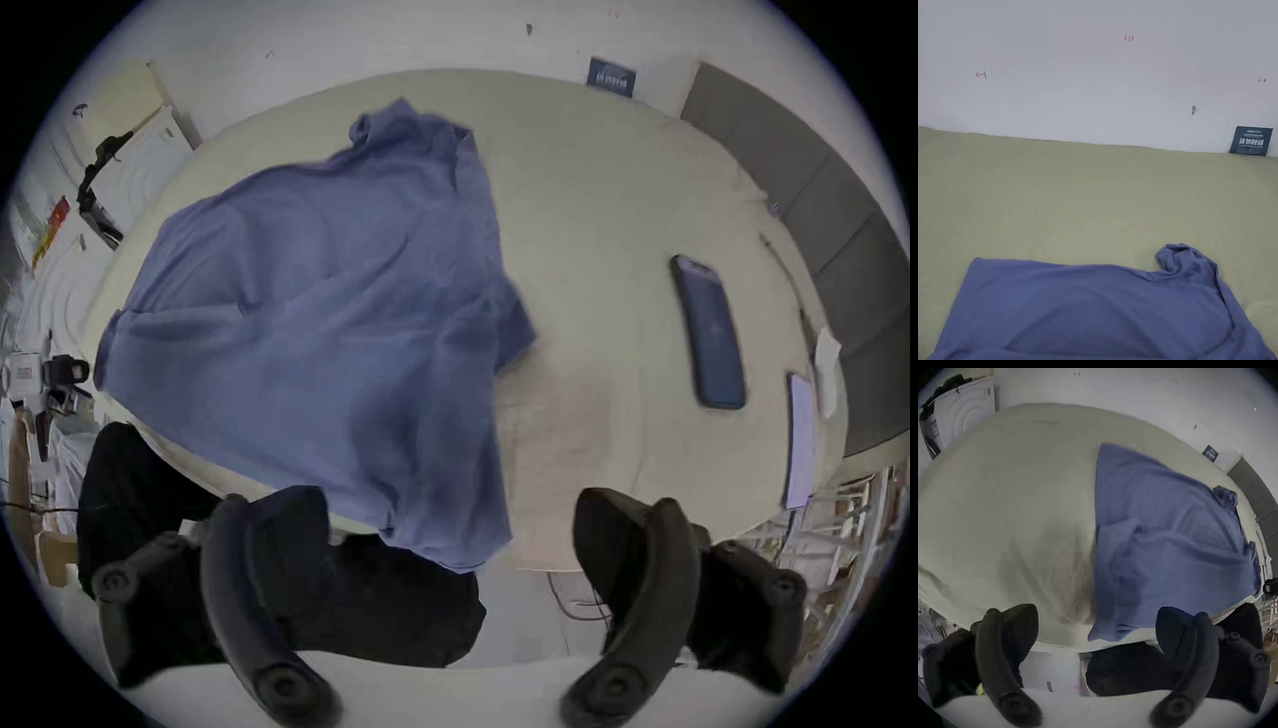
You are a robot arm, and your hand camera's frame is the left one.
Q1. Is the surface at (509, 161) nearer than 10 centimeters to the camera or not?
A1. nope

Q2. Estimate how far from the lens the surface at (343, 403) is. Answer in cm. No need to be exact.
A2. Estimated at 18 centimeters.

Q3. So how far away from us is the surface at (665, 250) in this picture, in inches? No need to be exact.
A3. About 8 inches.

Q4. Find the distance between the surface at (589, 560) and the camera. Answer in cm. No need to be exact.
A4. Its depth is about 8 centimeters.

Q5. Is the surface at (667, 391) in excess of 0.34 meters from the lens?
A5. nope

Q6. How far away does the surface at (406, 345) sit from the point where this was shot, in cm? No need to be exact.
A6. Looks like 21 centimeters.

